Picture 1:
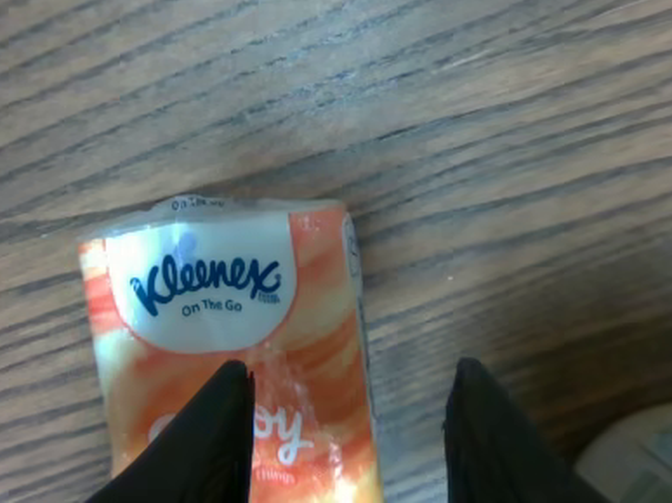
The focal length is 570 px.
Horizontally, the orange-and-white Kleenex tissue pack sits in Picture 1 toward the left.
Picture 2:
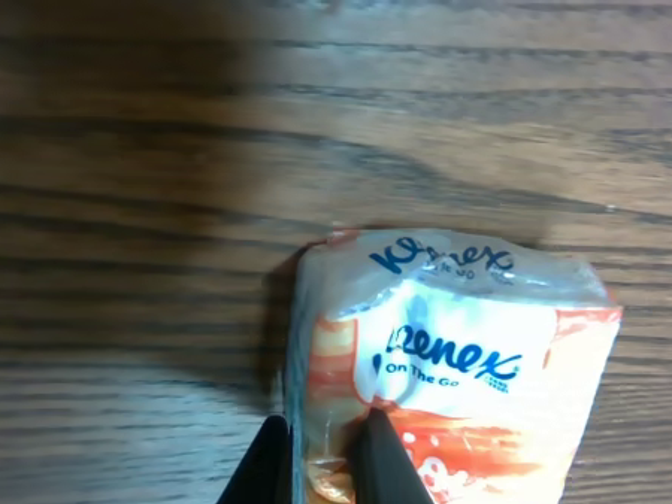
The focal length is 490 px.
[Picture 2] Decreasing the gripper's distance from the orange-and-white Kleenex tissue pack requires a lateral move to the right.
